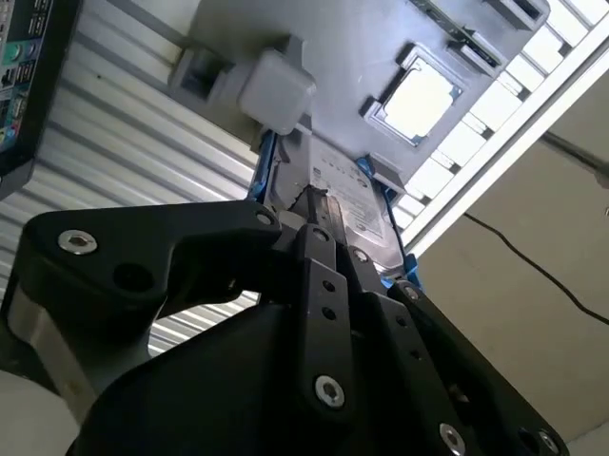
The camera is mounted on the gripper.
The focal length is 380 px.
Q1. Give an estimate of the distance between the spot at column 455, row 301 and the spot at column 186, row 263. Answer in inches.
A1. Somewhere around 64 in.

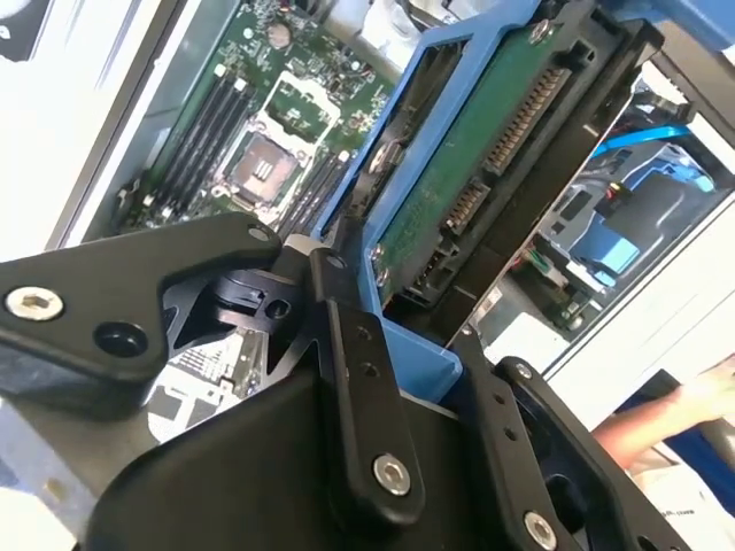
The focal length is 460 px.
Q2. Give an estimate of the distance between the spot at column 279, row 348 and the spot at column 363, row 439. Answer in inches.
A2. Somewhere around 2 in.

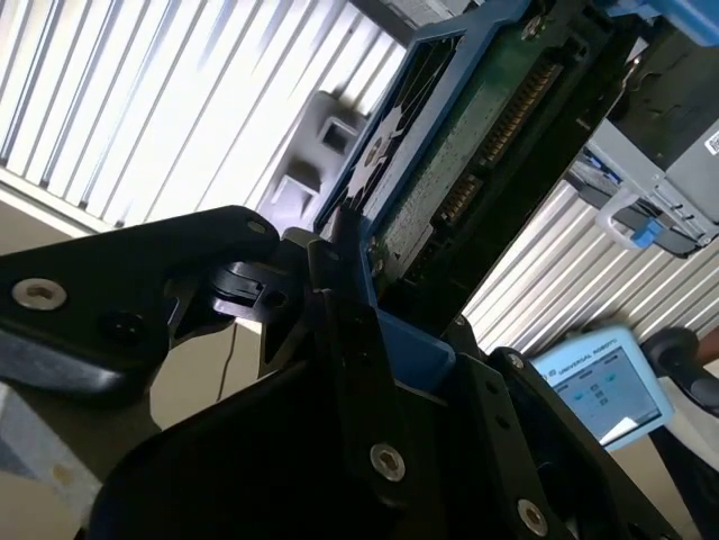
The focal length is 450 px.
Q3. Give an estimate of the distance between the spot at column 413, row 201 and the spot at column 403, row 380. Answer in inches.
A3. Somewhere around 2 in.

